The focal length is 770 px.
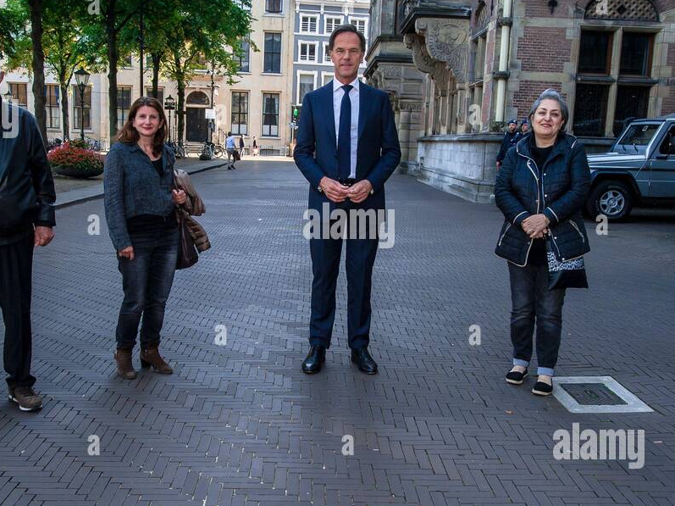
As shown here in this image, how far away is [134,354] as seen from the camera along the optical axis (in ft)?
19.1

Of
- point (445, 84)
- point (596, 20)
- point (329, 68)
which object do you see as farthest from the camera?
point (329, 68)

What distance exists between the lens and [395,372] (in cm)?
555

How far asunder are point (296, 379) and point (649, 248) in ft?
28.7

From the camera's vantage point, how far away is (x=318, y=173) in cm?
532

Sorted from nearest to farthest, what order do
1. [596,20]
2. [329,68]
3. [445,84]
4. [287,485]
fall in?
[287,485] < [596,20] < [445,84] < [329,68]

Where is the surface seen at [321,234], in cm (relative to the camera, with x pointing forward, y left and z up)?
(541, 11, 13)

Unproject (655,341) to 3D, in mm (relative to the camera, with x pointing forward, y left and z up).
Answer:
(6514, -2731, -756)

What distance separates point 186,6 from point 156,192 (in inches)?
1019

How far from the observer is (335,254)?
5.42m

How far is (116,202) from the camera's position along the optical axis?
5005 mm

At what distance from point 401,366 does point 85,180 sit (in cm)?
2123

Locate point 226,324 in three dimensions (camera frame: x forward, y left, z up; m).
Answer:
(6.85, 0.99, -0.64)

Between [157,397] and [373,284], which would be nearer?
[157,397]

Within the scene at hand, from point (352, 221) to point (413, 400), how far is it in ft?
4.32

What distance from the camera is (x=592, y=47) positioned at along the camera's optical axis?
781 inches

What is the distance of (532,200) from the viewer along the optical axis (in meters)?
5.11

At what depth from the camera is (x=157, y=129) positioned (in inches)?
202

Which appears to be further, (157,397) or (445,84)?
(445,84)

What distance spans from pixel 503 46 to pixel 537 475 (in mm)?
17247

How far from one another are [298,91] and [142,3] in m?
46.2

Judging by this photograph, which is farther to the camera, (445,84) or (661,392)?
(445,84)

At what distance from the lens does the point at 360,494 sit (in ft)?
11.8
